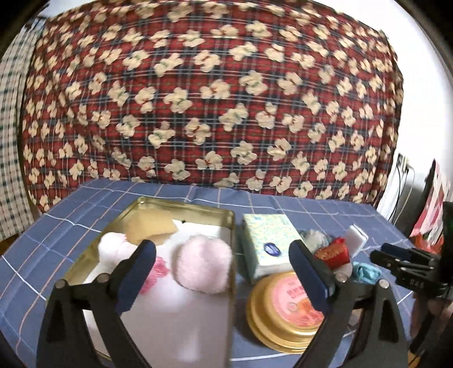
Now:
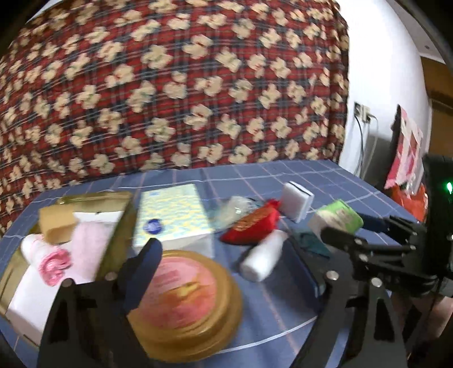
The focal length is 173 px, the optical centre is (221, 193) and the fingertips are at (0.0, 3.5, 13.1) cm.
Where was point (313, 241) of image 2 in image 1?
[366, 272]
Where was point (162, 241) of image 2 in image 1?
[283, 263]
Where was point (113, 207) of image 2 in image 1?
[199, 219]
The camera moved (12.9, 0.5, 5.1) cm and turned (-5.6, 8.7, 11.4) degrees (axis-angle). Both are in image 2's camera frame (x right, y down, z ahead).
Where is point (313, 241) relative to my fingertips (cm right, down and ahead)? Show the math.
In image 1: (366, 272)
Lens distortion: too large to triangulate
Estimated depth ~ 22.1 cm
Right of the camera ~ 13.5 cm
Down from the camera ~ 7.1 cm
From the fingertips = (right, down, depth) - fingertips = (13.5, 7.1, 22.1) - (0.0, 3.5, 13.1) = (13.5, 3.6, 9.0) cm
Would the fingertips close on that exact spot? no
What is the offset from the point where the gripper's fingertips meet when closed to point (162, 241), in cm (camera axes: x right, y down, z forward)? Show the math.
In image 1: (283, 263)
Lens distortion: too large to triangulate
Estimated depth ~ 17.8 cm
Right of the camera ~ -6.5 cm
Down from the camera ~ 5.3 cm
From the fingertips = (right, down, depth) - fingertips = (-6.5, 5.3, 17.8) - (0.0, 3.5, 13.1) = (-6.5, 1.8, 4.7) cm
Would the fingertips close on that exact spot? no
